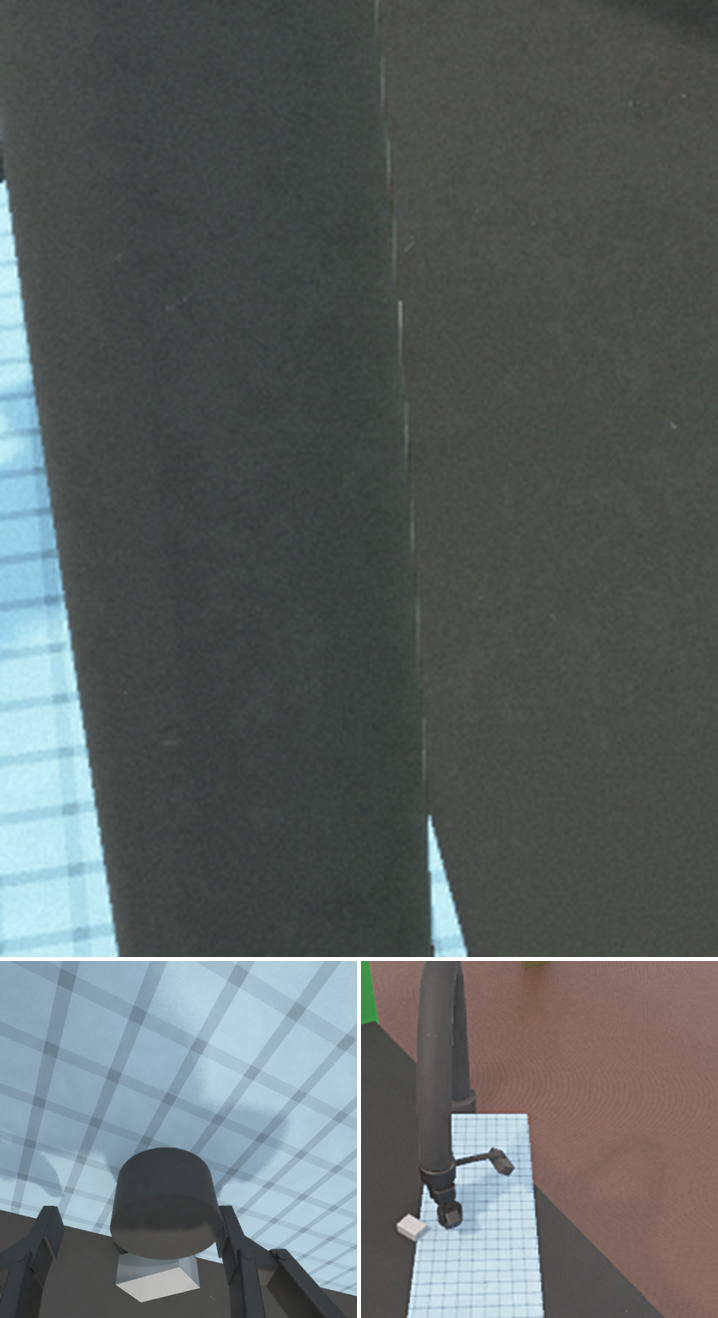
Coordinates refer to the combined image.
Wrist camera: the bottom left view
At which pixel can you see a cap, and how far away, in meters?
(165, 1205), 0.109 meters

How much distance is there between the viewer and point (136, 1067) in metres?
0.103

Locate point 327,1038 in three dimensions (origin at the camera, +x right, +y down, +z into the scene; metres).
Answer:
(0.056, -0.038, 0.102)

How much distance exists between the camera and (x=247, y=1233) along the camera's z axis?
0.587 feet

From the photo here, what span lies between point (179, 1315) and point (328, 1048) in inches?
10.76

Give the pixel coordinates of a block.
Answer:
[156, 1276]

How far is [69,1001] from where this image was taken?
8.6 centimetres

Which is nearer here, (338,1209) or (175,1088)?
(175,1088)

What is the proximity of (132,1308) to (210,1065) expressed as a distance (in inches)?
9.83

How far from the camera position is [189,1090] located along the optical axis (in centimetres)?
11.0

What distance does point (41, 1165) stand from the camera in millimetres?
130

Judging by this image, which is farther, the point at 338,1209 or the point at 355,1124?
the point at 338,1209

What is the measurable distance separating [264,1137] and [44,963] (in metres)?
0.111

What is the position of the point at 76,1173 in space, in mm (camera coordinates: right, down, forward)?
(-54, 18, 135)

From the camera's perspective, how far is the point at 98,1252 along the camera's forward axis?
0.612 ft

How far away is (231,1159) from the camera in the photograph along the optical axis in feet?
0.447

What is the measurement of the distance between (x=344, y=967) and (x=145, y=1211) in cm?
11.1

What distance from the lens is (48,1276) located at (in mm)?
204
